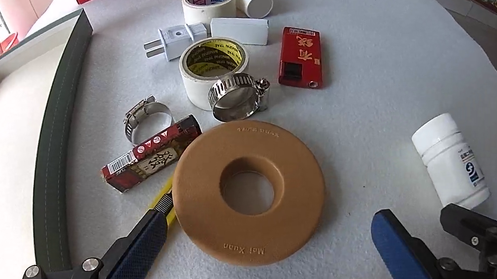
[request] Which is further off, the tape roll at (212, 63) or the hose clamp at (237, 96)?
A) the tape roll
B) the hose clamp
[reply] A
[request] I'd like to know the width of the red lighter at (301, 57).
A) 3.5 cm
B) 1.7 cm
[reply] A
[request] What is the Euclidean distance between the dark-edged tray at (61, 126) and the tape roll at (212, 63)?
A) 66.5 cm
B) 30.3 cm
C) 13.8 cm
[reply] C
[request] the depth at the red lighter at (301, 57)?
A) 19.2 cm
B) 9.8 cm
C) 73.0 cm
D) 37.4 cm
[reply] A
